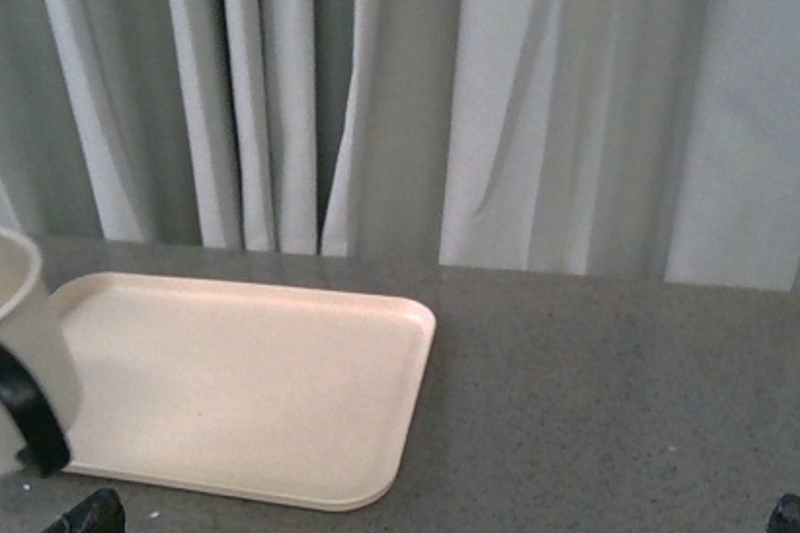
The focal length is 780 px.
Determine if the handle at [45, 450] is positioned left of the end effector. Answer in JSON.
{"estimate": true}
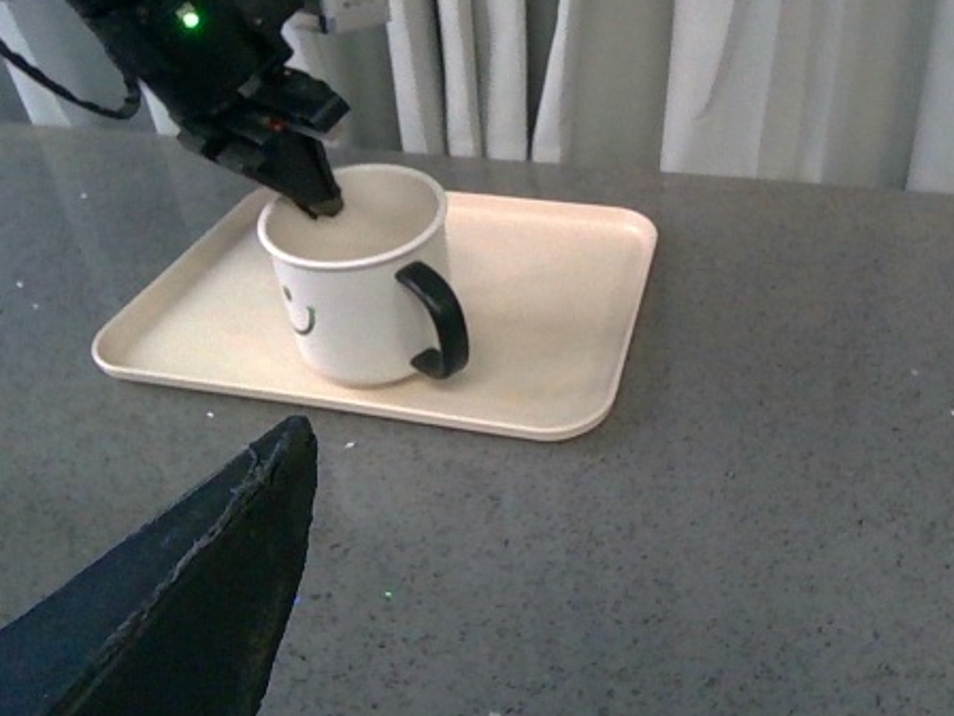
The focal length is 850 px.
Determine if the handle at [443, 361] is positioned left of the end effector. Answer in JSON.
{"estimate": true}
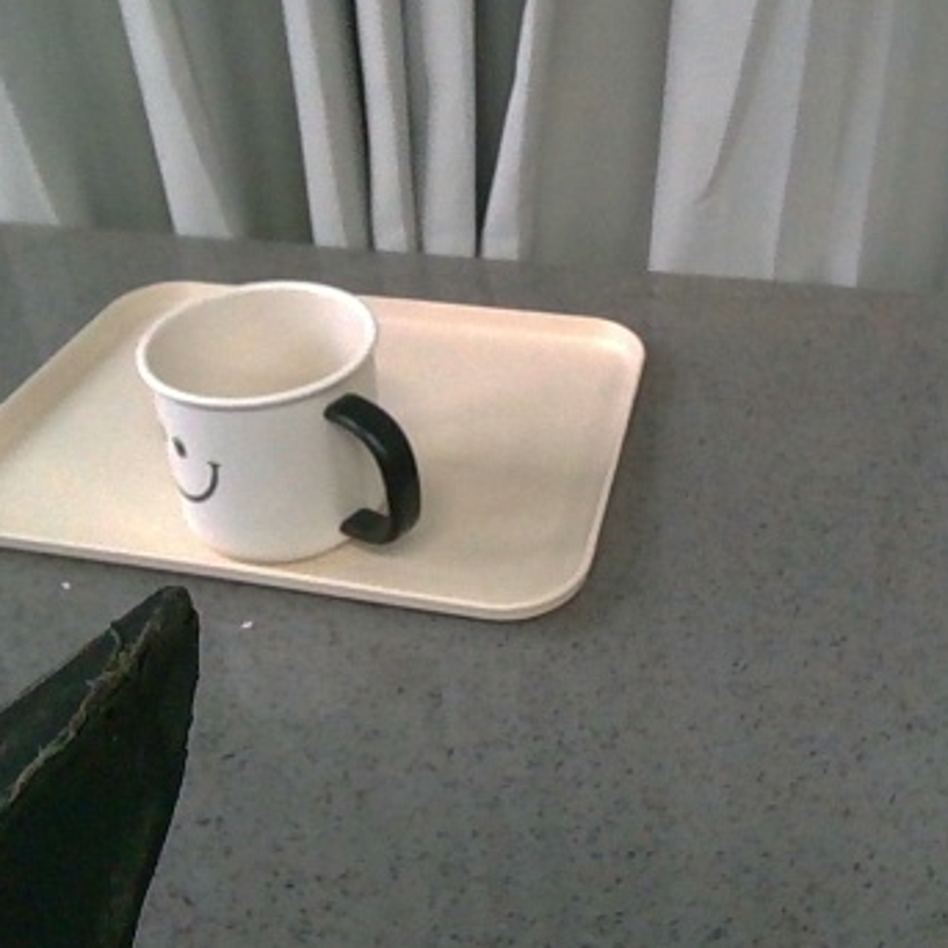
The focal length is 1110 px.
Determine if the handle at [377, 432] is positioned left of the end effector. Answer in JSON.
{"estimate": true}
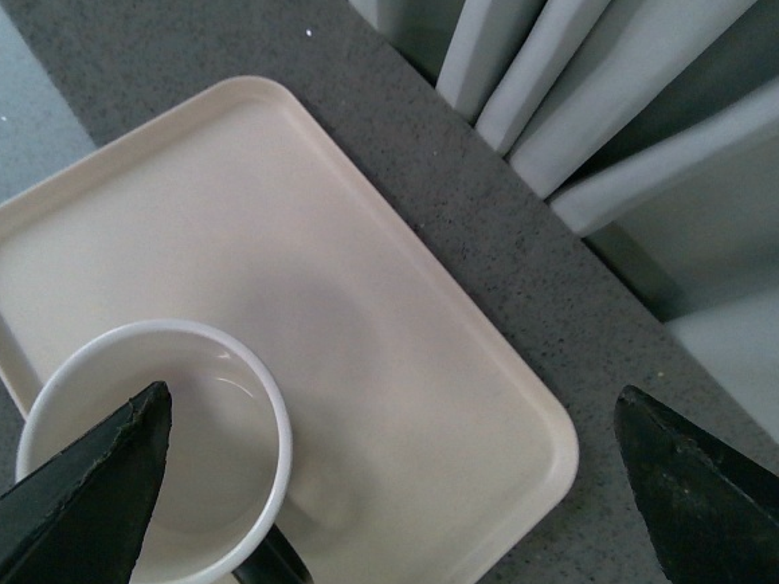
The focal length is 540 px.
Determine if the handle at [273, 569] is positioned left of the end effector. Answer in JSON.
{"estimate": true}
